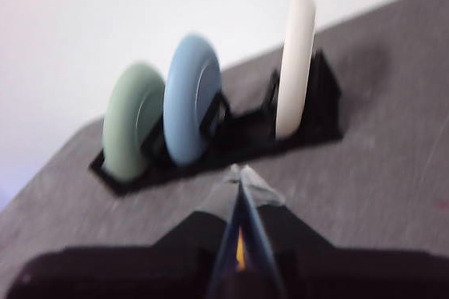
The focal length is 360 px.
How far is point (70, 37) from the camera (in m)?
0.934
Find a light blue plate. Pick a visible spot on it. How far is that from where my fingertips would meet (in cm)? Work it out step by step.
Where the fingertips would meet: at (240, 177), depth ~ 13.4 cm
Light blue plate: at (194, 81), depth ~ 46.7 cm
Ahead = object depth - fingertip depth = 46.7 - 13.4 = 33.3 cm
Right of the fingertips ~ -6.0 cm
Down from the fingertips ~ -6.0 cm
Straight-line distance = sqrt(ahead**2 + right**2 + down**2) = sqrt(33.3**2 + (-6.0)**2 + (-6.0)**2) = 34.4 cm
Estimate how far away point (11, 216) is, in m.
0.808
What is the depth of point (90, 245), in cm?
54.7
